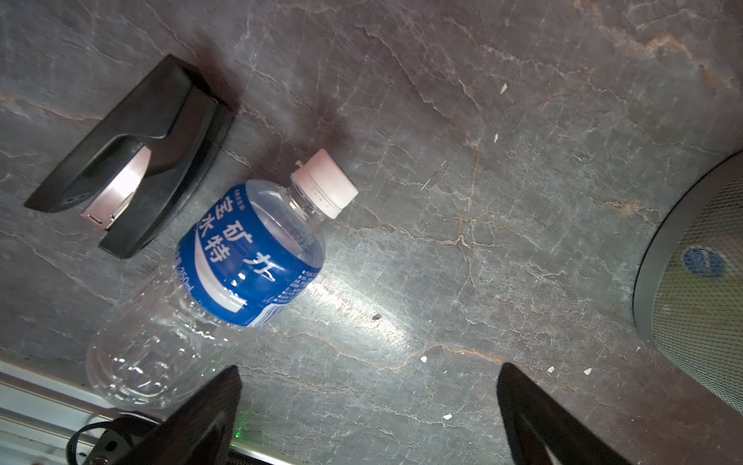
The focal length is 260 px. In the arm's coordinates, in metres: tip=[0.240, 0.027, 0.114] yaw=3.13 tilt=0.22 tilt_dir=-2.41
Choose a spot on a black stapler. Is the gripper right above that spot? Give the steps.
Black stapler: pixel (140, 162)
Going straight down, the gripper lands at: (345, 256)
Offset right in the image ≈ -0.104 m
Offset up in the image ≈ 0.068 m
Image right, in the arm's axes = (cos(yaw), sin(yaw)) = (cos(3.13), sin(3.13)) = (-1.000, 0.012)
Image up, in the arm's axes = (-sin(yaw), cos(yaw)) = (-0.012, -1.000)
Move = offset right * image right + offset up * image up = -0.104 * (-1.000, 0.012) + 0.068 * (-0.012, -1.000) = (0.103, -0.069) m
New position = tip + move = (0.240, 0.027) + (0.103, -0.069) = (0.343, -0.042) m
Length of the move = sqrt(0.103^2 + (-0.069)^2) = 0.124 m
Lined up (within 0.02 m)? 0.124 >= 0.02, so no
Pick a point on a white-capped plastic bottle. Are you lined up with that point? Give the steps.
White-capped plastic bottle: pixel (249, 257)
Going straight down, the gripper lands at: (345, 256)
Offset right in the image ≈ -0.047 m
Offset up in the image ≈ 0.030 m
Image right, in the arm's axes = (cos(yaw), sin(yaw)) = (cos(3.13), sin(3.13)) = (-1.000, 0.012)
Image up, in the arm's axes = (-sin(yaw), cos(yaw)) = (-0.012, -1.000)
Move = offset right * image right + offset up * image up = -0.047 * (-1.000, 0.012) + 0.030 * (-0.012, -1.000) = (0.047, -0.031) m
New position = tip + move = (0.240, 0.027) + (0.047, -0.031) = (0.287, -0.004) m
Length of the move = sqrt(0.047^2 + (-0.031)^2) = 0.056 m
Lined up (within 0.02 m)? 0.056 >= 0.02, so no
